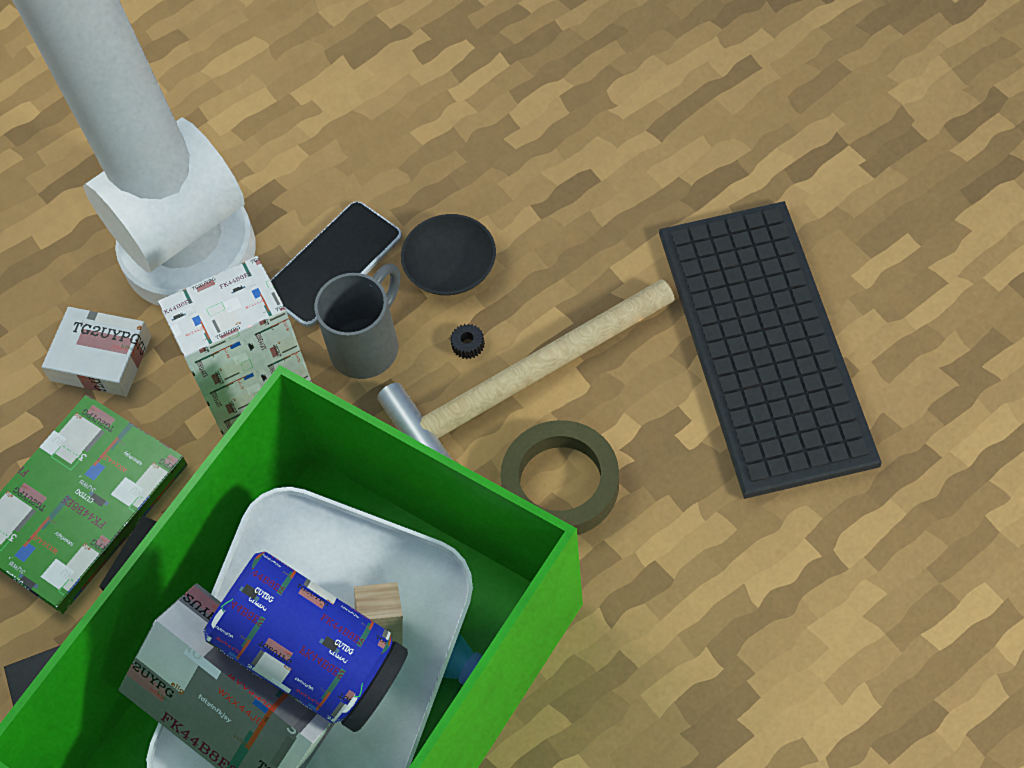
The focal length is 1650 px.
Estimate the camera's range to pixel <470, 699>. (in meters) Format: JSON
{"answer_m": 1.28}
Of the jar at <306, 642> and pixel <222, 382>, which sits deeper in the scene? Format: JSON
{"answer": "pixel <222, 382>"}
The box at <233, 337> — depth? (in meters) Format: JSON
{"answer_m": 1.45}
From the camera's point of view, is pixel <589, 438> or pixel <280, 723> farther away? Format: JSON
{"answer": "pixel <589, 438>"}
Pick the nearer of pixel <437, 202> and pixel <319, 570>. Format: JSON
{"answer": "pixel <319, 570>"}
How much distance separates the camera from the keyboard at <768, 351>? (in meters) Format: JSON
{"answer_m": 1.57}
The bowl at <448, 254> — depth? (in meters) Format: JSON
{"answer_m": 1.66}
